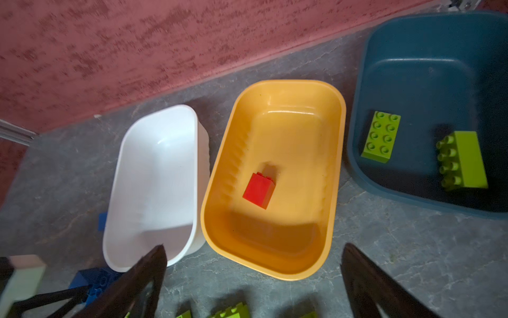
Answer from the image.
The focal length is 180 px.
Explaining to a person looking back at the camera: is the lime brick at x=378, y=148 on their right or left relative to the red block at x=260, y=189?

left

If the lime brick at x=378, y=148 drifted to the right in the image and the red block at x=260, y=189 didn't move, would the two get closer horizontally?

no

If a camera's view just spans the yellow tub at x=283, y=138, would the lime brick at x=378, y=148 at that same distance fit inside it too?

yes

